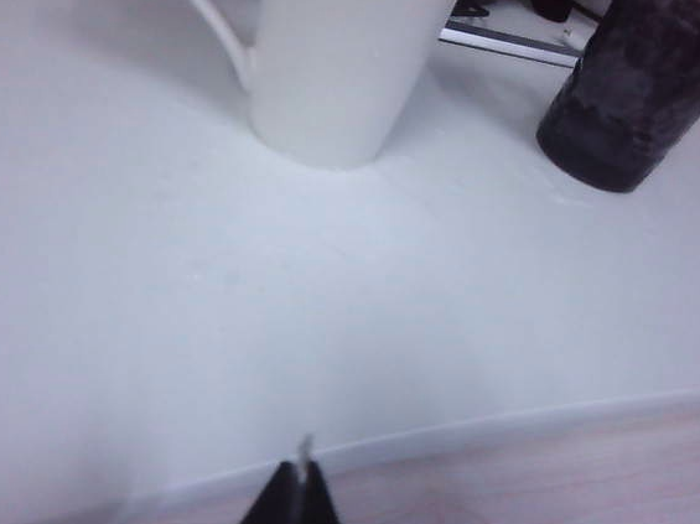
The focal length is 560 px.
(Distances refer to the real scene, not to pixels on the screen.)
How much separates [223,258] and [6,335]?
0.073m

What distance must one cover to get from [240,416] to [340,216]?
107 mm

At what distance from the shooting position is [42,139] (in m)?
0.224

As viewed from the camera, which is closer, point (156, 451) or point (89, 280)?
point (156, 451)

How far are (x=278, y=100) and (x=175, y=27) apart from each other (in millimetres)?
110

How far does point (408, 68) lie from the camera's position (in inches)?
9.36

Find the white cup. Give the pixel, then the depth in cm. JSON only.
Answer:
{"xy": [341, 58], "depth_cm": 22.5}

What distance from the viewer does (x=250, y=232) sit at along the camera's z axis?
22.4 cm

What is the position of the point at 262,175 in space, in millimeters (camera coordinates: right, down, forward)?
(-39, -39, 250)

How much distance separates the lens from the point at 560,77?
44.7 centimetres

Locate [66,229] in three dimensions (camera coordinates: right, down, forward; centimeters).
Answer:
(-9.8, -1.1, 19.7)

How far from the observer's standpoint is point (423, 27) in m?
0.223

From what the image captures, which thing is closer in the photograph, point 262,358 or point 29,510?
point 29,510

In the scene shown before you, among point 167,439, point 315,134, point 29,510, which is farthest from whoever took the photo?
point 315,134

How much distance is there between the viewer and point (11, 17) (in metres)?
0.274

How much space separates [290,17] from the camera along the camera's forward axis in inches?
8.74

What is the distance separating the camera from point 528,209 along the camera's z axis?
0.979ft

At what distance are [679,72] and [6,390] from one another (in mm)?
316
